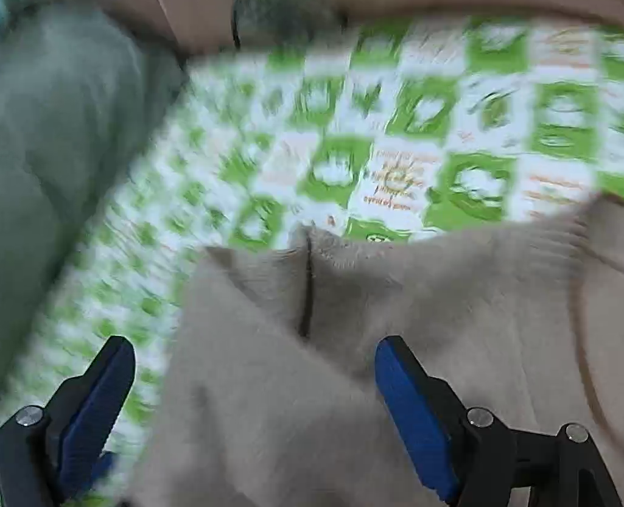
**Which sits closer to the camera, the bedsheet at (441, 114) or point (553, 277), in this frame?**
Point (553, 277)

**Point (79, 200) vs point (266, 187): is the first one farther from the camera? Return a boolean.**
True

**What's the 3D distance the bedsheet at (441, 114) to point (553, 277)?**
About 10.6 centimetres

